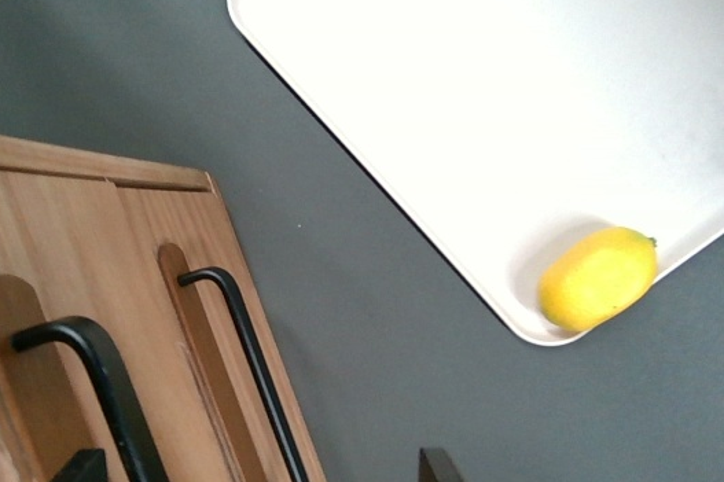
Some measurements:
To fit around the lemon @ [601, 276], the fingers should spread 5.2 centimeters.
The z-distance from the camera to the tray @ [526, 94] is 37.7 centimeters.
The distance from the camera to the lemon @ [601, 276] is 34.2 centimeters.
